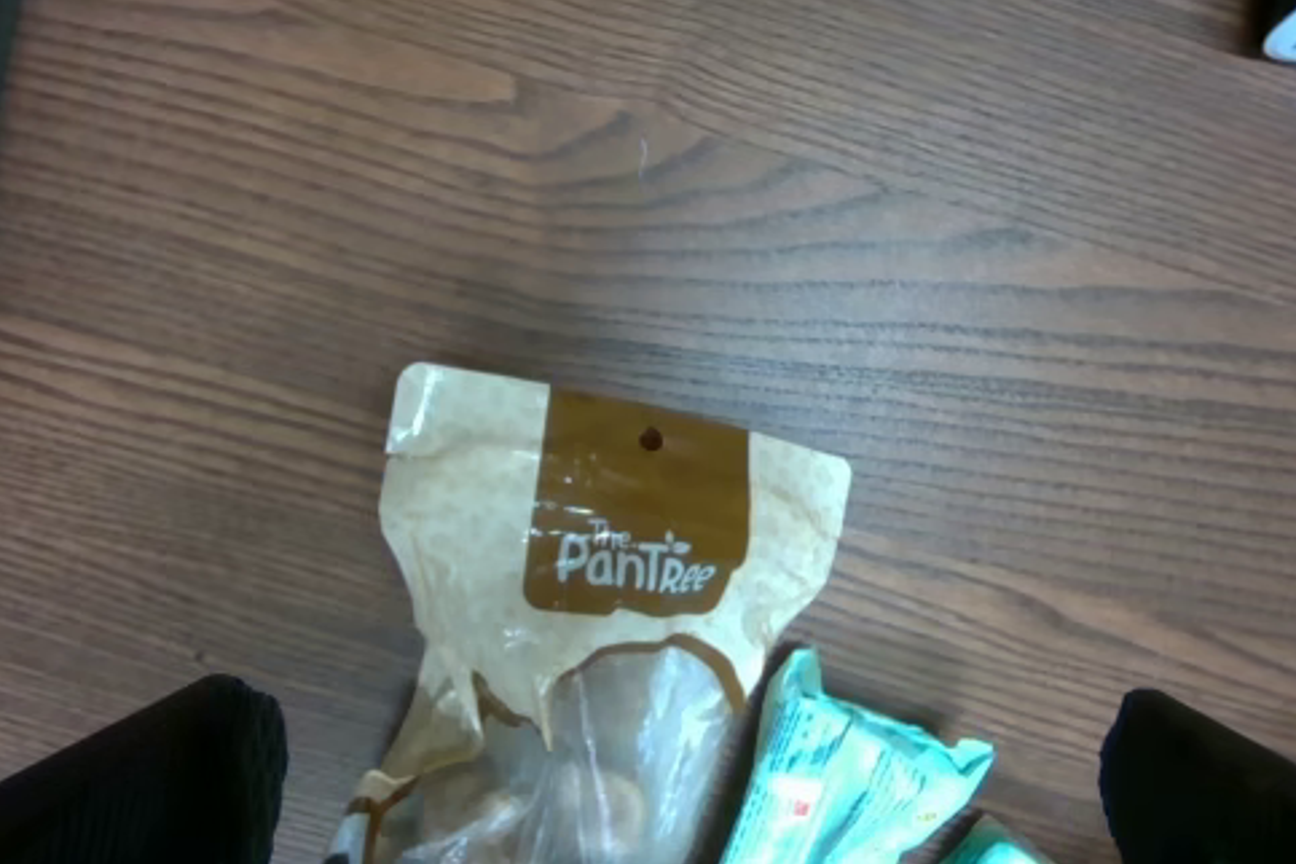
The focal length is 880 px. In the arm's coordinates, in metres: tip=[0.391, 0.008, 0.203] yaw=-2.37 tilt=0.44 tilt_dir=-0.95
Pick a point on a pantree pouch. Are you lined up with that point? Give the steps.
Pantree pouch: pixel (613, 529)
Going straight down, the gripper lands at: (639, 526)
Offset right in the picture ≈ -0.008 m
Offset up in the picture ≈ -0.001 m
Picture right, in the arm's axes = (cos(yaw), sin(yaw)) = (cos(-2.37), sin(-2.37)) = (-0.717, -0.697)
Picture up, in the arm's axes = (-sin(yaw), cos(yaw)) = (0.697, -0.717)
Move = offset right * picture right + offset up * picture up = -0.008 * (-0.717, -0.697) + (-0.001) * (0.697, -0.717) = (0.005, 0.006) m
Goal = tip + move = (0.391, 0.008) + (0.005, 0.006) = (0.396, 0.014) m
Distance to move = sqrt(0.005^2 + 0.006^2) = 0.008 m
Lined up (within 0.02 m)? 0.008 < 0.02, so yes
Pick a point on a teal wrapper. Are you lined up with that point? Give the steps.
Teal wrapper: pixel (983, 859)
Going straight down, the gripper lands at: (639, 526)
Offset right in the picture ≈ 0.119 m
Offset up in the picture ≈ -0.117 m
Picture right, in the arm's axes = (cos(yaw), sin(yaw)) = (cos(-2.37), sin(-2.37)) = (-0.717, -0.697)
Picture up, in the arm's axes = (-sin(yaw), cos(yaw)) = (0.697, -0.717)
Move = offset right * picture right + offset up * picture up = 0.119 * (-0.717, -0.697) + (-0.117) * (0.697, -0.717) = (-0.167, 0.001) m
Goal = tip + move = (0.391, 0.008) + (-0.167, 0.001) = (0.224, 0.009) m
Distance to move = sqrt((-0.167)^2 + 0.001^2) = 0.167 m
Lined up (within 0.02 m)? 0.167 >= 0.02, so no
